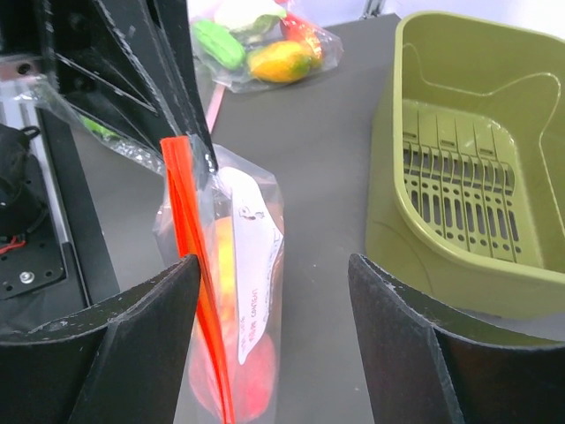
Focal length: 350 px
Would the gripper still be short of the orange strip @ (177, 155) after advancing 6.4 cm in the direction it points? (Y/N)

N

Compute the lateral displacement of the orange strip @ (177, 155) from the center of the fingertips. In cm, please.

3.8 cm left

